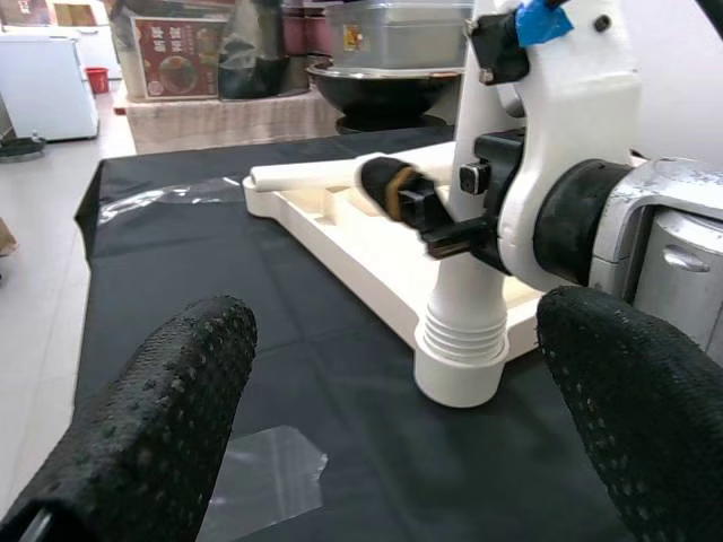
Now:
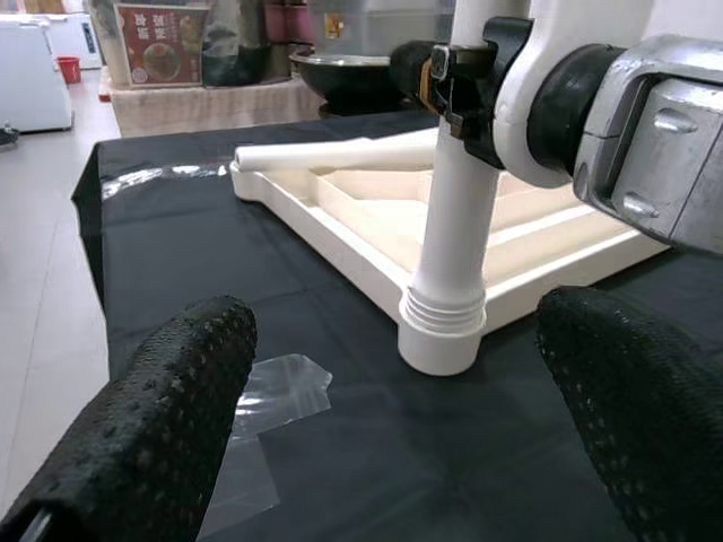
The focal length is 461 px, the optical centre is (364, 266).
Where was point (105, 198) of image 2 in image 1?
[102, 223]
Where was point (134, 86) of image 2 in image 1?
[150, 99]
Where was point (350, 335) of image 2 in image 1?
[353, 402]
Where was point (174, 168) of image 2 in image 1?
[177, 191]
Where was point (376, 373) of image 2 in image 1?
[381, 454]
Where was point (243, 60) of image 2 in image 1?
[260, 72]
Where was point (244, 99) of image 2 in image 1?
[260, 112]
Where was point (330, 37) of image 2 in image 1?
[349, 49]
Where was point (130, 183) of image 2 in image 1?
[129, 206]
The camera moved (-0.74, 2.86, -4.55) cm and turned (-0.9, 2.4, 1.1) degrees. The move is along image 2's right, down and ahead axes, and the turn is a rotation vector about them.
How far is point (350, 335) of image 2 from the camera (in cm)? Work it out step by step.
In image 1: (353, 402)
Lens distortion: small
Without the rotation = (353, 402) rotated by (0.9, -2.4, -1.1) degrees = (336, 395)
Parallax in y = 395 - 335 = 60 px
Pixels from centre = 395 - 266 = 129 px
Depth = (focal length * move down - pixels from centre * move ahead) / parallax = (461 * 2.86 - 129 * (-4.55)) / 60 = (1318.46 - (-586.95)) / 60 = 1905.41 / 60 = 31.8 cm
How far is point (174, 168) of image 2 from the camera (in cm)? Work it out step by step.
In image 1: (177, 191)
Lens distortion: small
Without the rotation = (177, 191) rotated by (0.9, -2.4, -1.1) degrees = (152, 186)
Parallax in x = 152 - 174 = -22 px
Pixels from centre = 152 - 364 = -212 px
Depth = (focal length * move right - pixels from centre * move ahead) / parallax = (461 * (-0.74) - (-212) * (-4.55)) / (-22) = (-341.14 - 964.6) / (-22) = -1305.74 / (-22) = 59.4 cm
